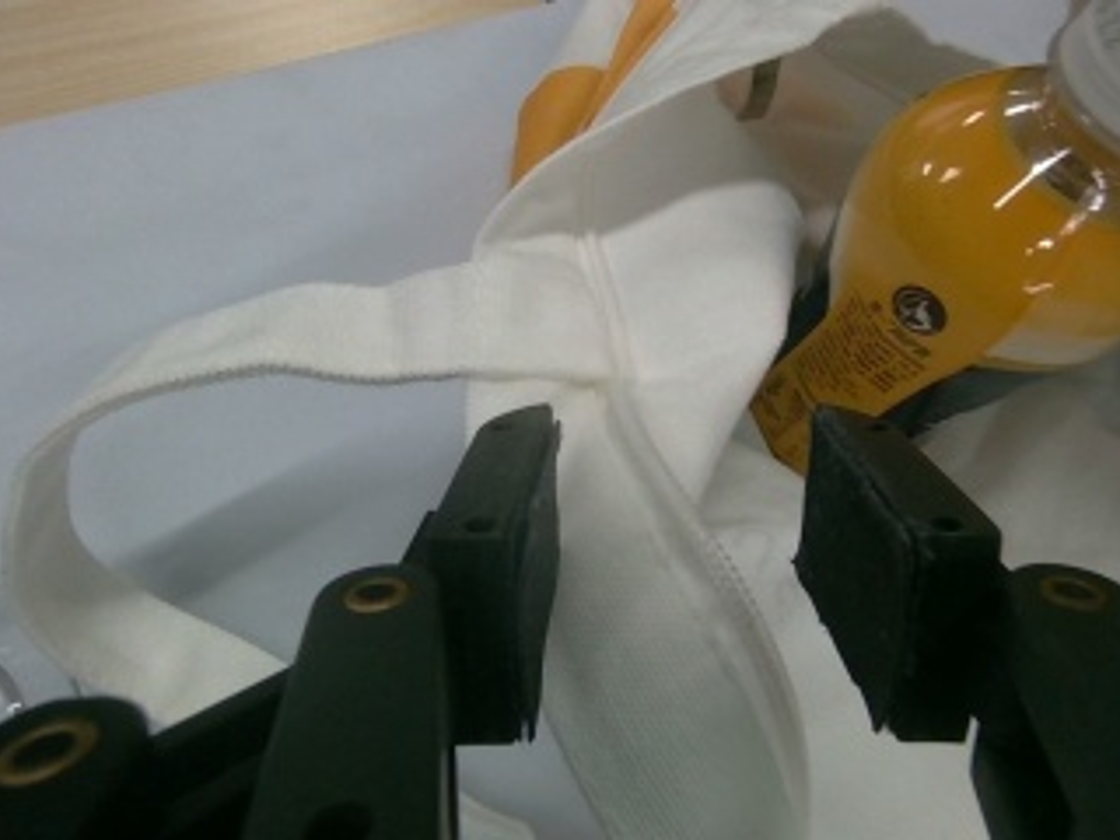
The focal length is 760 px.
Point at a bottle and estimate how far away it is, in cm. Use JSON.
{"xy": [999, 271], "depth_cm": 12.6}
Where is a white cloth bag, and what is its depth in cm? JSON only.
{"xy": [610, 306], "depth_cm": 15.2}
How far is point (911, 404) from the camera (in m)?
0.162
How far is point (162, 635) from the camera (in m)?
0.187
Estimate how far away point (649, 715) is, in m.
0.103
